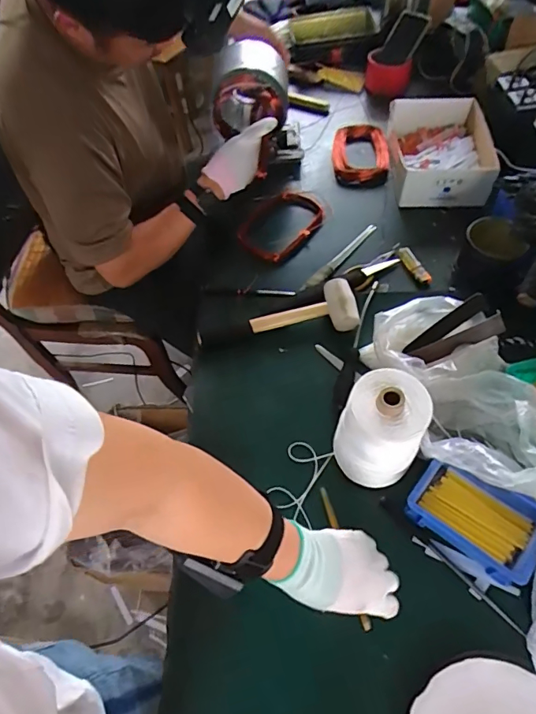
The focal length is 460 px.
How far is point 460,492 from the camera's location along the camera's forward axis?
591mm

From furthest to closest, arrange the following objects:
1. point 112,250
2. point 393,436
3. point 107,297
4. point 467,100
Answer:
point 107,297 → point 467,100 → point 112,250 → point 393,436

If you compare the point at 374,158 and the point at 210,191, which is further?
the point at 374,158

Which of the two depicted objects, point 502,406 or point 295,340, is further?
point 295,340

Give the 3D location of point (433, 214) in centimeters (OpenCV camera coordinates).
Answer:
(31.5, -27.0, 87.4)

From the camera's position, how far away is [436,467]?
1.965 feet

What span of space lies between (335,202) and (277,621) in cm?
75.8

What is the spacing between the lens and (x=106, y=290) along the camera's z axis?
42.35 inches

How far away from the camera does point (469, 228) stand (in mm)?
777

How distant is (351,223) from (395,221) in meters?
0.084

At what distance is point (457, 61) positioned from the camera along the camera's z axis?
3.509 feet

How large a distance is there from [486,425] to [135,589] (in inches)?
44.80

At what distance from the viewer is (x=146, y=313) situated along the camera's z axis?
118.7cm

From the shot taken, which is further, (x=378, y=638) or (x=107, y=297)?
(x=107, y=297)

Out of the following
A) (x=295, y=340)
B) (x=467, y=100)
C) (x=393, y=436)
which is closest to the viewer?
(x=393, y=436)

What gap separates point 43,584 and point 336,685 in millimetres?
1072

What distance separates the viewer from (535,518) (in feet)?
1.827

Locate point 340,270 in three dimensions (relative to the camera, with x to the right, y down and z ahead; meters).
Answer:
(0.131, -0.155, 0.827)

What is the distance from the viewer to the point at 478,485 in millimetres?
590

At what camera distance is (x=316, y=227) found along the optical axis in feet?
2.921

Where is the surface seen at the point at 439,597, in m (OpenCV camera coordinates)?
(0.207, 0.291, 0.555)

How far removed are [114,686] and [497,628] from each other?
0.424 meters

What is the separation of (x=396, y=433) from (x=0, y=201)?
3.249ft
